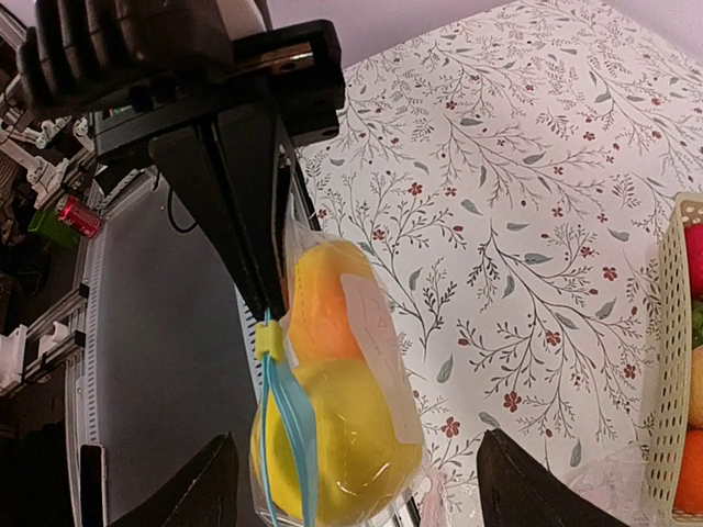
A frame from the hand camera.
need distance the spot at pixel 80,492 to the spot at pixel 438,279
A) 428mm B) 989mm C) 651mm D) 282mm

C)

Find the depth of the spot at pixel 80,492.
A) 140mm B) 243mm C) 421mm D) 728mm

C)

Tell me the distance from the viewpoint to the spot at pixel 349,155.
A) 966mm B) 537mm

B)

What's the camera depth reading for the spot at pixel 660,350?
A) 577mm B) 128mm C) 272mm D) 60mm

C)

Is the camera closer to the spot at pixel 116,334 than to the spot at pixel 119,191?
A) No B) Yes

B)

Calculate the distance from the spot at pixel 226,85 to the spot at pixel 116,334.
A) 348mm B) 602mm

B)

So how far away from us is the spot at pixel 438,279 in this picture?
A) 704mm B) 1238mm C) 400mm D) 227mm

C)

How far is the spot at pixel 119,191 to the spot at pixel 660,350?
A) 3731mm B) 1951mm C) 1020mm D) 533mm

C)

